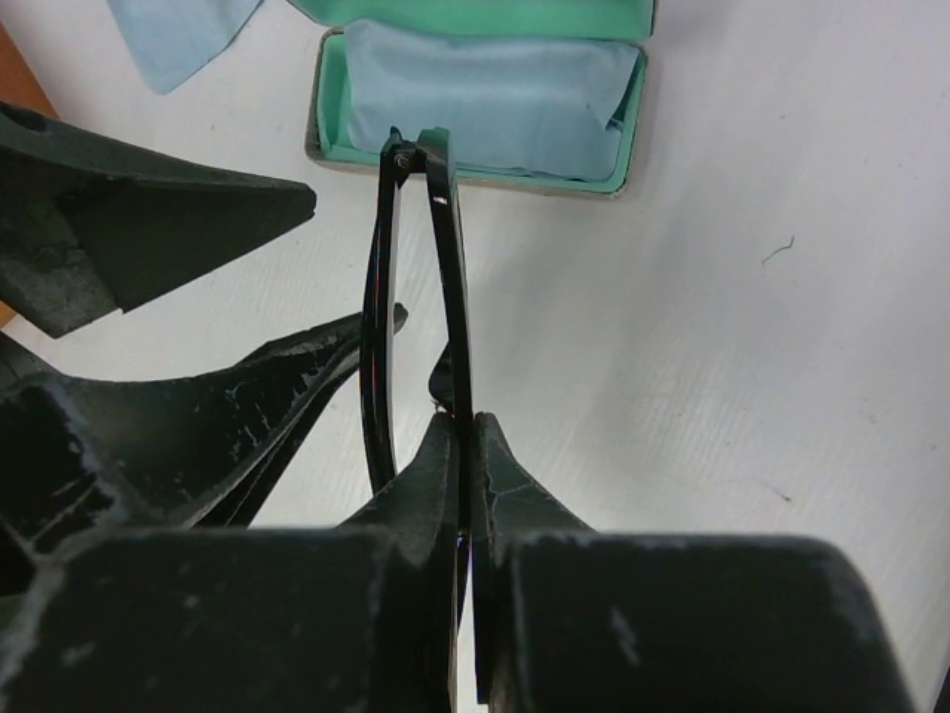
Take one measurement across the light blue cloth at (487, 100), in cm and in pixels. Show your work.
Actual span ≈ 13.2 cm
Edge pixels: (351, 88), (616, 112)
Span in the image = √((616 − 351)² + (112 − 88)²) = 266 px
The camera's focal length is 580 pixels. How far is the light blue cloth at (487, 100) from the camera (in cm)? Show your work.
Depth = focal length × actual span / span in the image = 580 × 13.2 / 266 = 28.8 cm
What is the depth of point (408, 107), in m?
0.289
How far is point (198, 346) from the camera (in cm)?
33.7
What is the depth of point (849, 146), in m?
0.245
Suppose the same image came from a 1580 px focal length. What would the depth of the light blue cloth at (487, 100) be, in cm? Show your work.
Depth = focal length × actual span / span in the image = 1580 × 13.2 / 266 = 78.4 cm
